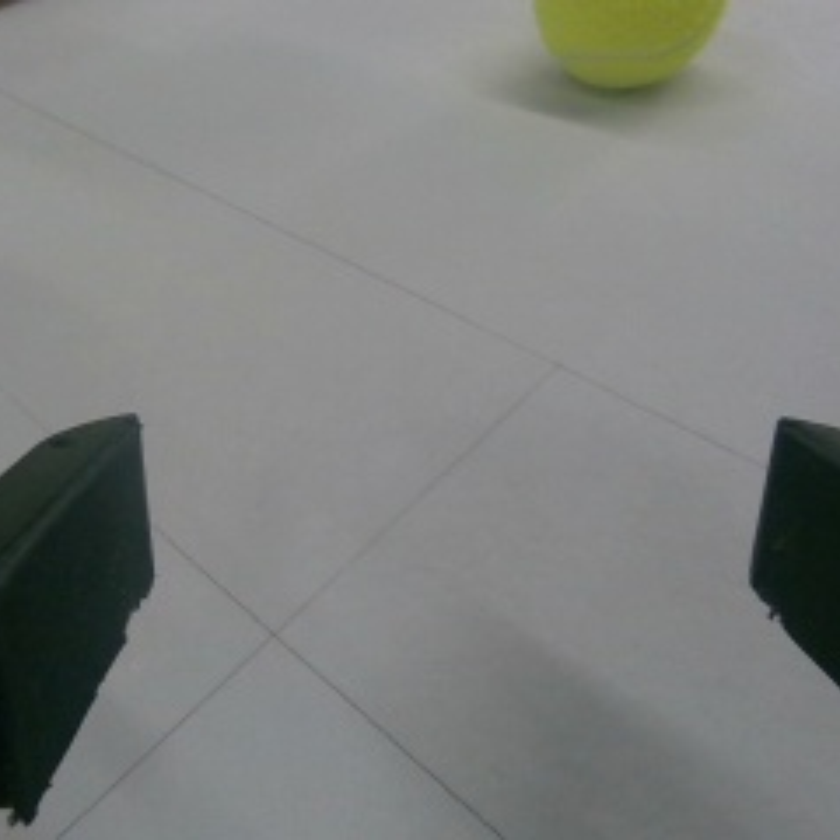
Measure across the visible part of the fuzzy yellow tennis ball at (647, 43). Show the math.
Actual span: about 5.2 cm
Edge pixels: (547, 43), (705, 43)
Span in pixels = 705 - 547 = 158 px
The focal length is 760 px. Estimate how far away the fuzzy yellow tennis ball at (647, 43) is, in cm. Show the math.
Distance = focal length * actual span / span in pixels = 760 * 5.2 / 158 = 25.0 cm
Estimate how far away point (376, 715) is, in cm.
12.9
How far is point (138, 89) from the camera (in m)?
0.310
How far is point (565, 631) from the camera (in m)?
0.137
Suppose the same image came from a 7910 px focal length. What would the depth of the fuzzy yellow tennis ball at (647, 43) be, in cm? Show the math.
Distance = focal length * actual span / span in pixels = 7910 * 5.2 / 158 = 260.3 cm
